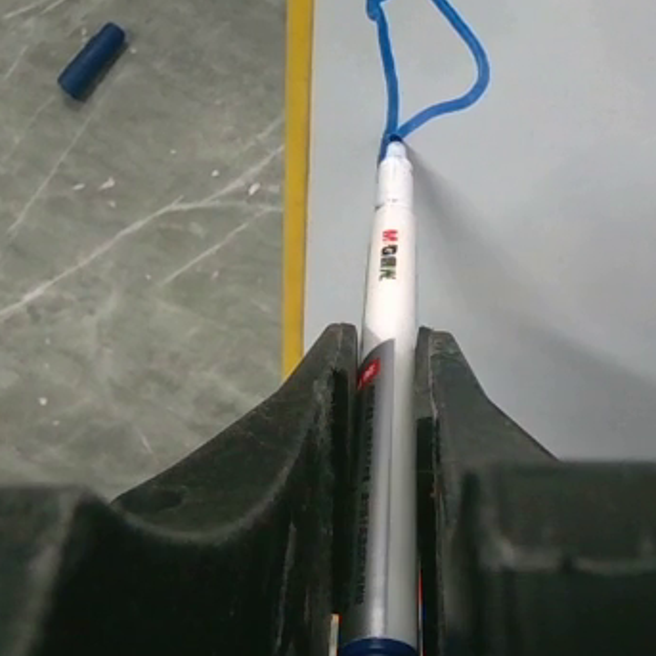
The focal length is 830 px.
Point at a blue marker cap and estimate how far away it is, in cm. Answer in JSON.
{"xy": [92, 62], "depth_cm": 40.2}
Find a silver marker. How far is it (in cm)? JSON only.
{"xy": [387, 272], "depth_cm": 16.1}
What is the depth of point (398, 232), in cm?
17.1
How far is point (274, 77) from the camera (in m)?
0.42
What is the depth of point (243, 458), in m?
0.09
